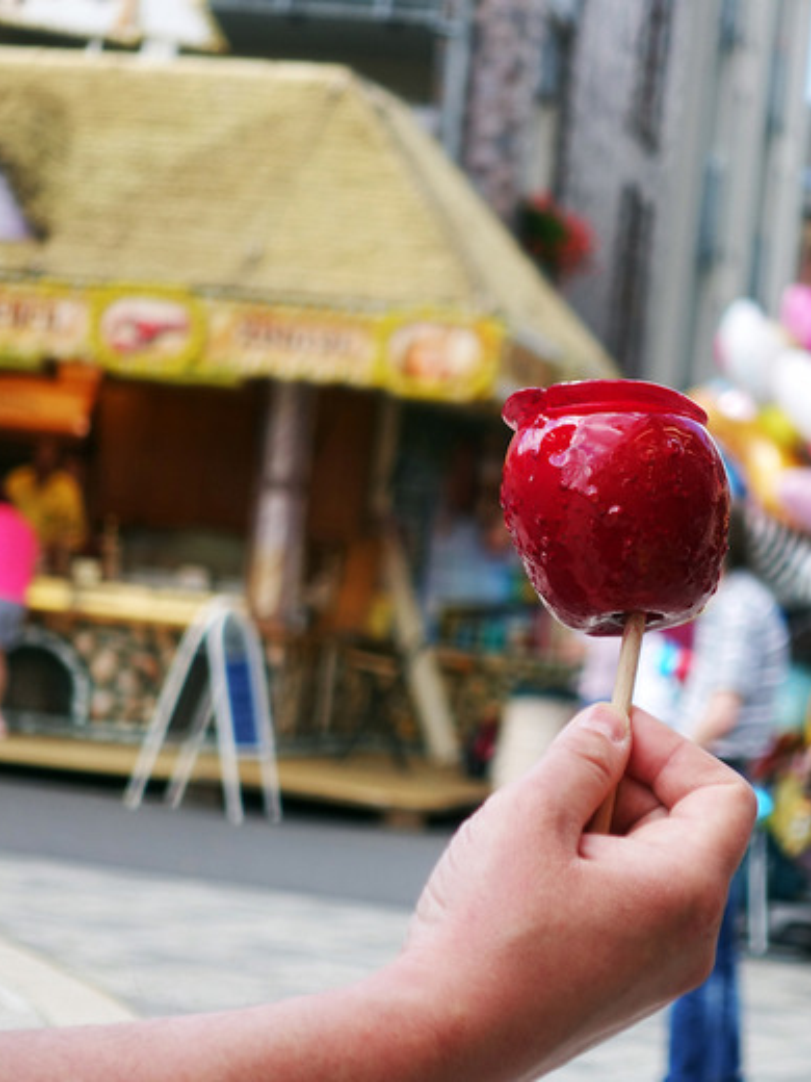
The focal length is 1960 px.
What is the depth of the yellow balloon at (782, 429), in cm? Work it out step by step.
Opposite edges: (760, 407), (799, 452)
Real size ~ 23.8 cm
Size in pixels = sqrt((799 - 760)**2 + (452 - 407)**2) = 60 px
Distance from the camera = focal length * real size / size in pixels = 1960 * 23.8 / 60 = 777.5 cm
